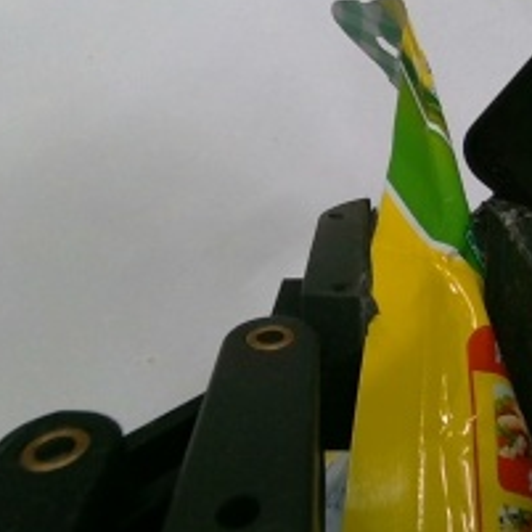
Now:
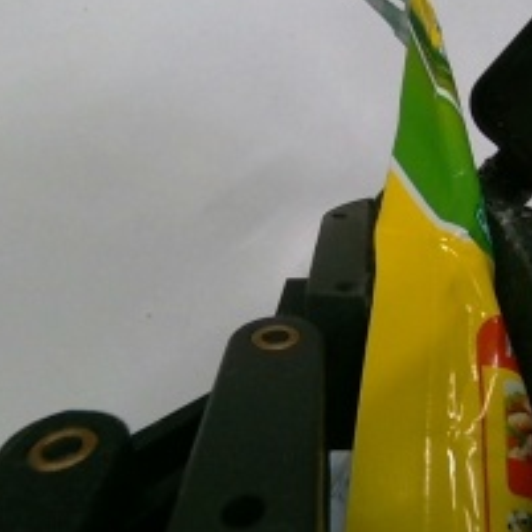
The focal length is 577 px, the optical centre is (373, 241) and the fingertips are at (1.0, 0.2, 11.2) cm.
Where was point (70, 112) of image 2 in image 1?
[73, 156]
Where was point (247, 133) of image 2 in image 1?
[248, 176]
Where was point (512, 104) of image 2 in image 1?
[505, 150]
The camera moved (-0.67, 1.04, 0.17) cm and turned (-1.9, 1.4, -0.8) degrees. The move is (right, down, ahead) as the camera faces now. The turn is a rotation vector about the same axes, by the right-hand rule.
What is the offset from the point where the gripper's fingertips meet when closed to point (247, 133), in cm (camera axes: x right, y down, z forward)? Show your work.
Same point in image 1: (248, 176)
Lens distortion: small
Without the rotation = (248, 176) rotated by (1.9, -1.4, 0.8) degrees = (234, 154)
Parallax in y = 154 - 133 = 21 px
Pixels from centre = 154 - 241 = -87 px
Depth = (focal length * move down - pixels from centre * move ahead) / parallax = (577 * 1.04 - (-87) * 0.17) / 21 = (600.08 - (-14.79)) / 21 = 614.87 / 21 = 29.3 cm
Right of the camera = (x - centre x) * depth / focal length = (247 - 373) * 29.3 / 577 = -6.4 cm
Down from the camera = (y - centre y) * depth / focal length = (133 - 241) * 29.3 / 577 = -5.5 cm
Offset = (right, down, depth) - fingertips = (-6.4, -5.5, 29.3) - (1.0, 0.2, 11.2) = (-7.4, -5.7, 18.1) cm
Between the fingers? no
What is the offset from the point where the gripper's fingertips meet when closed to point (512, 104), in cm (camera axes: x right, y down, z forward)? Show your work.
Same point in image 1: (505, 150)
Lens distortion: small
Without the rotation = (505, 150) rotated by (1.9, -1.4, 0.8) degrees = (492, 133)
Parallax in y = 133 - 104 = 29 px
Pixels from centre = 133 - 241 = -108 px
Depth = (focal length * move down - pixels from centre * move ahead) / parallax = (577 * 1.04 - (-108) * 0.17) / 29 = (600.08 - (-18.36)) / 29 = 618.44 / 29 = 21.3 cm
Right of the camera = (x - centre x) * depth / focal length = (512 - 373) * 21.3 / 577 = 5.1 cm
Down from the camera = (y - centre y) * depth / focal length = (104 - 241) * 21.3 / 577 = -5.1 cm
Offset = (right, down, depth) - fingertips = (5.1, -5.1, 21.3) - (1.0, 0.2, 11.2) = (4.1, -5.3, 10.1) cm
Between the fingers? no
